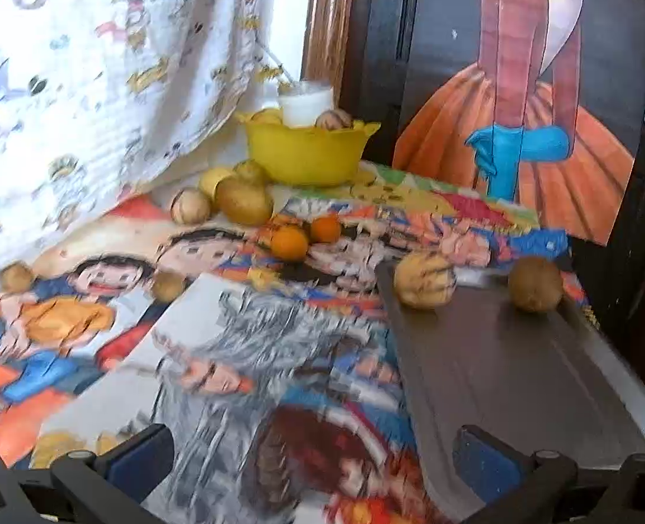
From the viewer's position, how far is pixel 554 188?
3.041 feet

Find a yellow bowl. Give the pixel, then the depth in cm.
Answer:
[307, 152], 58.6 cm

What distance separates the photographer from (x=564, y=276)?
45.1 centimetres

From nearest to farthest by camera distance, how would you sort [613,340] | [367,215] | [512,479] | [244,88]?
[512,479] → [367,215] → [244,88] → [613,340]

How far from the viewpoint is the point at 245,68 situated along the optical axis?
603mm

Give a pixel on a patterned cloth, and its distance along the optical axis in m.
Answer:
(15, 90), 0.229 m

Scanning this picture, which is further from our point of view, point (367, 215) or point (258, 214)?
point (367, 215)

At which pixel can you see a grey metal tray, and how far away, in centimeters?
(517, 373), 29.2 centimeters

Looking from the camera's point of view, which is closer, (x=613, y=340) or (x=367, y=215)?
(x=367, y=215)

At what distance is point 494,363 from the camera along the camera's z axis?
0.30 metres

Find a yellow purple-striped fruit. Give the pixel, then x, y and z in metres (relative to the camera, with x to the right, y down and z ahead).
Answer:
(425, 282), at (0.082, 0.015, 0.341)

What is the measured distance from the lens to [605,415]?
0.827 ft

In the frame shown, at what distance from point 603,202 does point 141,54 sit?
3.333ft

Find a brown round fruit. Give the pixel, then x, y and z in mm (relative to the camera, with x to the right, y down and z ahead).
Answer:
(536, 285), at (192, 16, 361)

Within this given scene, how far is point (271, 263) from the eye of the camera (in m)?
0.40

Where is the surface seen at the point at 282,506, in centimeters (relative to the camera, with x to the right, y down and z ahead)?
(-1.6, 10.1, 16.1)

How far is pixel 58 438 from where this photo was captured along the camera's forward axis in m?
0.17

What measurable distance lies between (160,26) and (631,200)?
1058 millimetres

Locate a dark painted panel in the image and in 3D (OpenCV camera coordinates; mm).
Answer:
[517, 90], at (430, -396, 859)

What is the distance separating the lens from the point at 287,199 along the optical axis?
1.896ft

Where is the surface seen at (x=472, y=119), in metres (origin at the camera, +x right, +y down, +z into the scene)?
(0.333, -0.327, 0.907)

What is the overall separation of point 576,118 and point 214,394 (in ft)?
3.22

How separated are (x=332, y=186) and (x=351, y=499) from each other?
1.759ft
